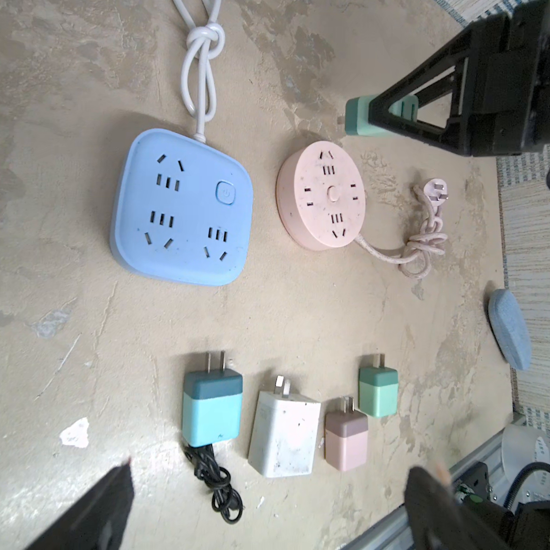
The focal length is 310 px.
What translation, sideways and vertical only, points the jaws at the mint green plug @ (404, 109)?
Right: 10.0 centimetres, up: 8.3 centimetres.
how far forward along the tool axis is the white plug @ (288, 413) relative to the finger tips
11.9 centimetres.
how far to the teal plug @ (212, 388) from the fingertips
14.6 centimetres.
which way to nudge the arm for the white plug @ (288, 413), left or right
Right.
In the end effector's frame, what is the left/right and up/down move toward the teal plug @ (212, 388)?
Left: 4.5 centimetres, down: 9.1 centimetres.
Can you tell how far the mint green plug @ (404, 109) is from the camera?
23.2 centimetres.
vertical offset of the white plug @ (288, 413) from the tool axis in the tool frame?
Down: 13.4 centimetres.
